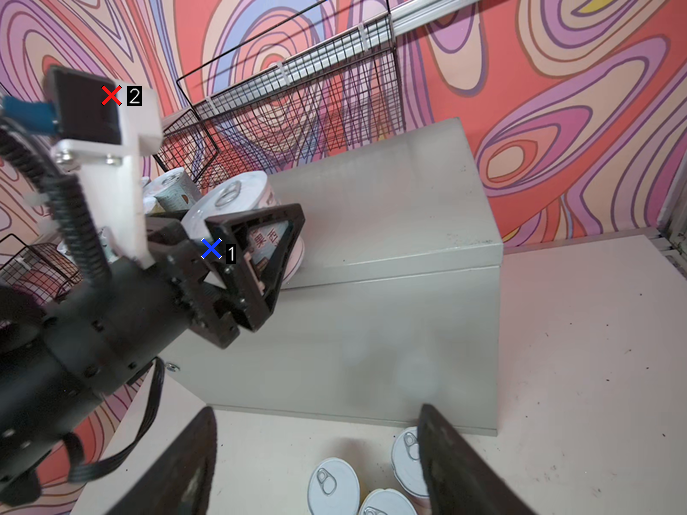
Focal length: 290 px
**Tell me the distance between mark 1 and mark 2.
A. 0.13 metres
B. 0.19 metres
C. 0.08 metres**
C

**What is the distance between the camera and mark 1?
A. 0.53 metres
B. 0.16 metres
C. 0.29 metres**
B

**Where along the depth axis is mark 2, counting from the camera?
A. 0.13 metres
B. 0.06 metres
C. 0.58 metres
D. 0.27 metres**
A

